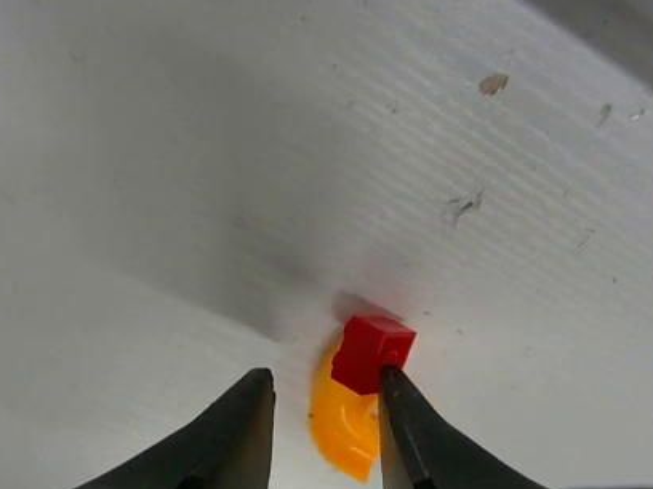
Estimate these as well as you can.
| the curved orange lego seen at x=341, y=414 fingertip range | 1.9 centimeters. |
